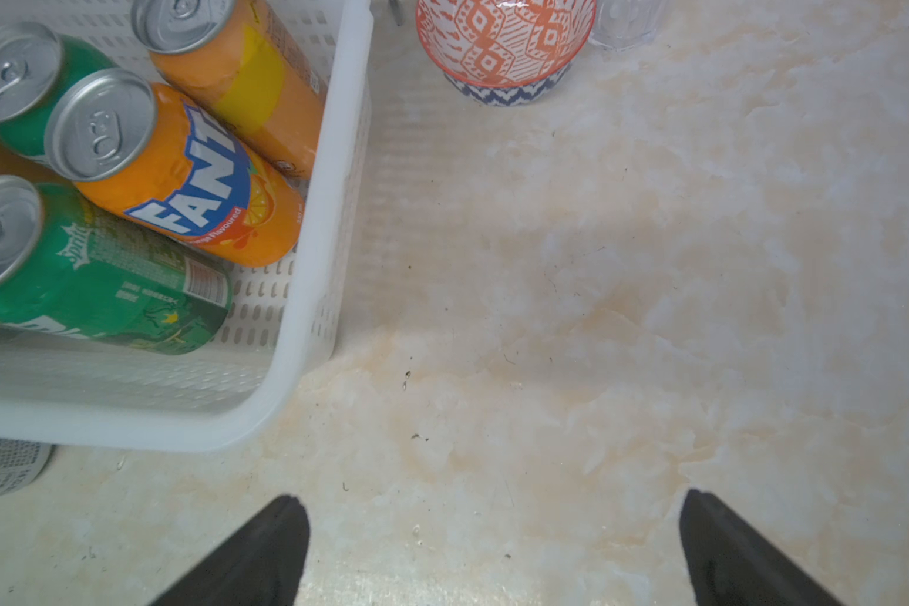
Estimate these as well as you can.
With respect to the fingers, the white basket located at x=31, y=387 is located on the left.
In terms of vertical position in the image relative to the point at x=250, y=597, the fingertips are further up.
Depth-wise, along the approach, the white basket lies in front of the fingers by 0.076 metres.
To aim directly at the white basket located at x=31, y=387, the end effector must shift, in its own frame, down.
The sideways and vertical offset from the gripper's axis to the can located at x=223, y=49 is 0.133 metres left and 0.092 metres up.
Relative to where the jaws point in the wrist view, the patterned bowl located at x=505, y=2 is 0.123 metres up.
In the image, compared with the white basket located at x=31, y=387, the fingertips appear lower.
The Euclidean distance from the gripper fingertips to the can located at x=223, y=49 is 0.220 metres.
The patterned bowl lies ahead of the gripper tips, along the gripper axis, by 0.284 metres.
